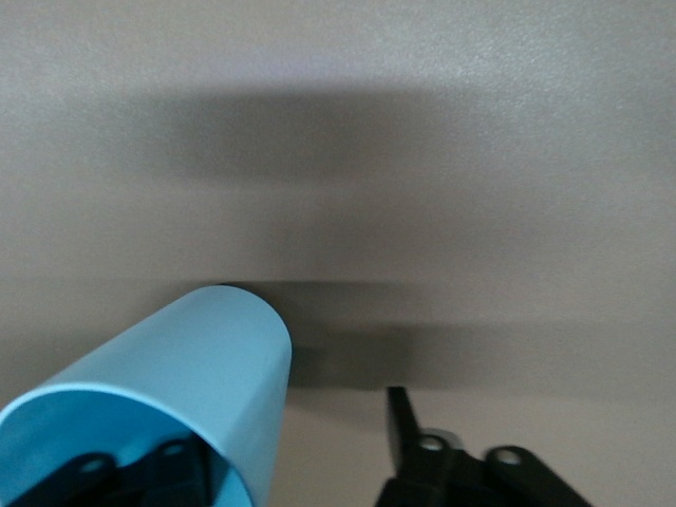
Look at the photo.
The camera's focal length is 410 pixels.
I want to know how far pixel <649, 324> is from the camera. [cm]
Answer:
Roughly 16.7 centimetres.
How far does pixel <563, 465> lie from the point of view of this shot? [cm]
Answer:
Estimated at 19.5 centimetres.
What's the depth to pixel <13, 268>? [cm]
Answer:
Roughly 18.8 centimetres.
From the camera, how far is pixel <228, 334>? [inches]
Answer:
Roughly 5.4 inches.
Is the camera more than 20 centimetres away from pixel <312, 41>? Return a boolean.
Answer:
False
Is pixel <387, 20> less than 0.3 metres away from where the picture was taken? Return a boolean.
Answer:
True
